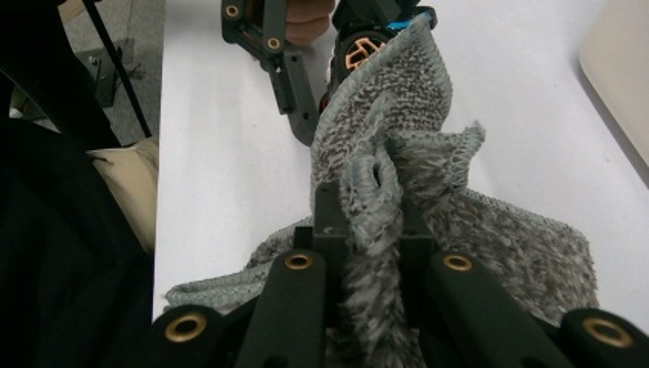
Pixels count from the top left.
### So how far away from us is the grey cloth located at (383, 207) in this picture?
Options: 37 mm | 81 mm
81 mm

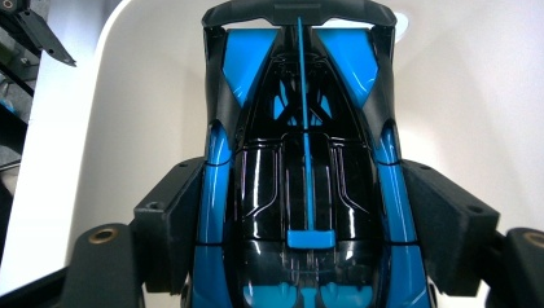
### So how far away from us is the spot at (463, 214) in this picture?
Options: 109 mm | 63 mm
63 mm

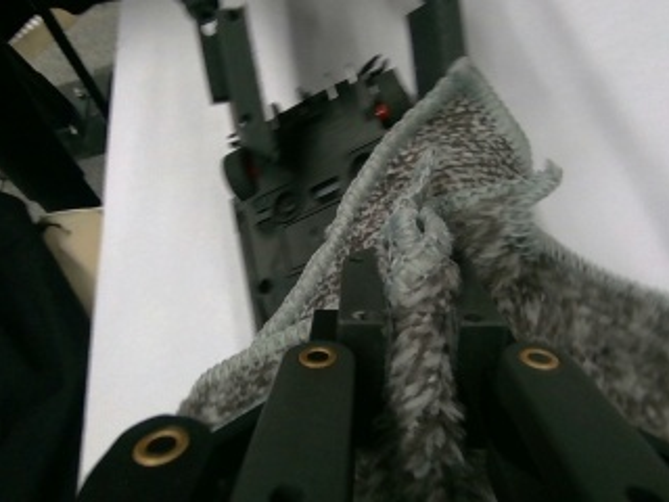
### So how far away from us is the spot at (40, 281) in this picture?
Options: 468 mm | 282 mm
282 mm

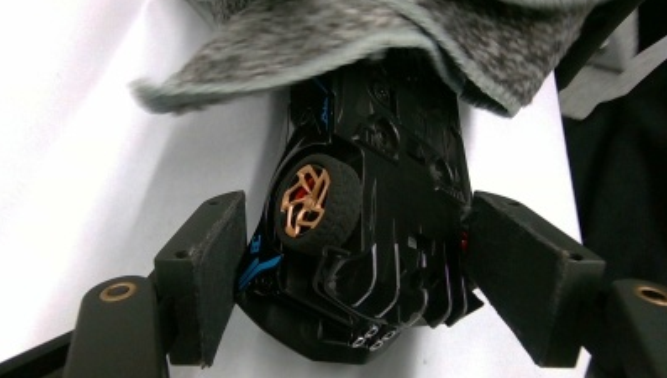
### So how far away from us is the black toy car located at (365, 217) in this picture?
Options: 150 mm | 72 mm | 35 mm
72 mm

